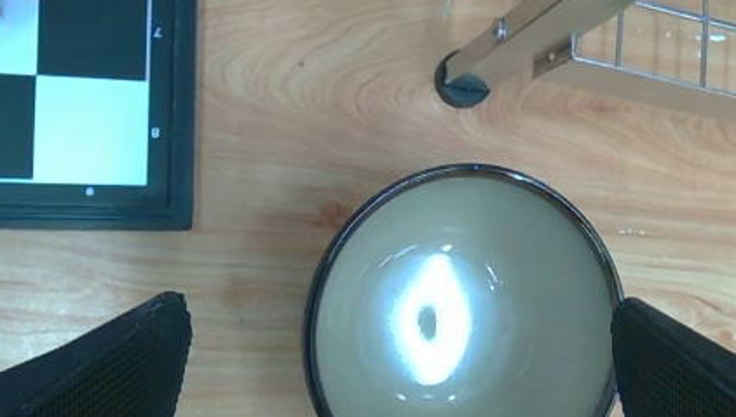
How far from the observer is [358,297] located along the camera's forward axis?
0.926ft

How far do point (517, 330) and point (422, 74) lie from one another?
0.359 ft

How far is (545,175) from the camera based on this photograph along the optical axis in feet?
1.04

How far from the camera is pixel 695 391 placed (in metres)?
0.10

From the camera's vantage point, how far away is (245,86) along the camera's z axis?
0.29 meters

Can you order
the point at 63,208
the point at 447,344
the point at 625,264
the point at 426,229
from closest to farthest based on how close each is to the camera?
the point at 63,208 → the point at 426,229 → the point at 447,344 → the point at 625,264

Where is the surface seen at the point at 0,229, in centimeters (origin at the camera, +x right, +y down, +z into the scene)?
(-12.0, 0.7, 25.1)

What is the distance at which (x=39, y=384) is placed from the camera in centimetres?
9.7

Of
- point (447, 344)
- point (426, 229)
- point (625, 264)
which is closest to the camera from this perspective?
point (426, 229)

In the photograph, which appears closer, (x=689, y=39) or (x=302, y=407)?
(x=302, y=407)

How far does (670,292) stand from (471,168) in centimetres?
13.8

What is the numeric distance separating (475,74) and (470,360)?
4.38 inches

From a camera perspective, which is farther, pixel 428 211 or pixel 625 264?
pixel 625 264

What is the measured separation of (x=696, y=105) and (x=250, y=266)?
0.666 ft

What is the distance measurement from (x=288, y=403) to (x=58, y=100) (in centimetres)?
13.6

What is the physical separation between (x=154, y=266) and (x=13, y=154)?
61mm

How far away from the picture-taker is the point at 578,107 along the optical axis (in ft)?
1.06

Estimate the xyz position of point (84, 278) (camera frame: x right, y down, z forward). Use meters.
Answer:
(-0.101, 0.025, 0.273)

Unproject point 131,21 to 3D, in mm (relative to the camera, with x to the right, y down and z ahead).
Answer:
(-81, -64, 262)

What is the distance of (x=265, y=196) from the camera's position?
290 millimetres

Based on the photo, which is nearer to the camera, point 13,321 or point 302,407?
point 13,321

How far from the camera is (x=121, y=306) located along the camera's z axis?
0.28 metres

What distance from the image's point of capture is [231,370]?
28.2 centimetres
